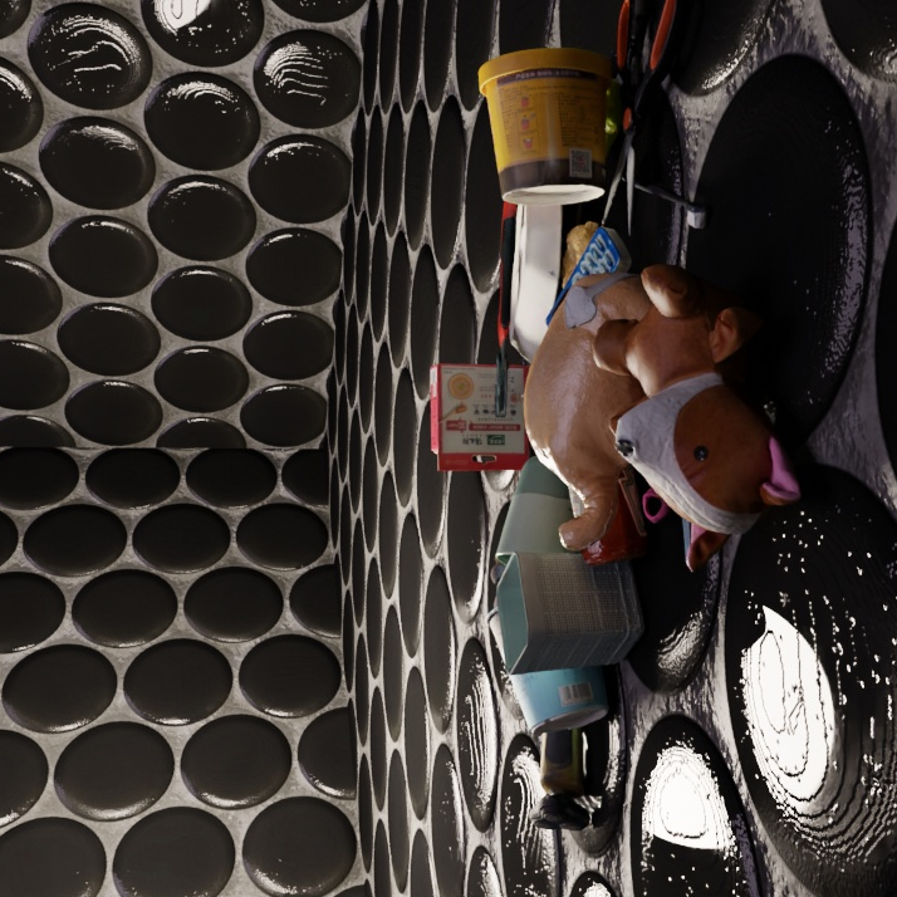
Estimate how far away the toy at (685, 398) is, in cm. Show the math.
Edge pixels: (646, 267), (718, 550)
Physical size ≈ 19.8 cm
Size in pixels = √((718 - 646)² + (550 - 267)²) = 292 px
Focal length ≈ 1150 px
Distance from the camera = focal length × physical size / size in pixels = 1150 × 19.8 / 292 = 78.0 cm
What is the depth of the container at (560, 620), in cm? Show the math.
Edge pixels: (497, 613), (641, 613)
Physical size ≈ 12.9 cm
Size in pixels = 641 - 497 = 144 px
Distance from the camera = focal length × physical size / size in pixels = 1150 × 12.9 / 144 = 103.0 cm
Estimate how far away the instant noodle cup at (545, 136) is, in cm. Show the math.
Edge pixels: (545, 47), (545, 206)
Physical size ≈ 14.1 cm
Size in pixels = 206 - 47 = 159 px
Distance from the camera = focal length × physical size / size in pixels = 1150 × 14.1 / 159 = 102.0 cm
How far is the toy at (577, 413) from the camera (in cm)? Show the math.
Edge pixels: (588, 276), (575, 551)
Physical size ≈ 22.4 cm
Size in pixels = √((588 - 575)² + (551 - 276)²) = 275 px
Distance from the camera = focal length × physical size / size in pixels = 1150 × 22.4 / 275 = 93.7 cm
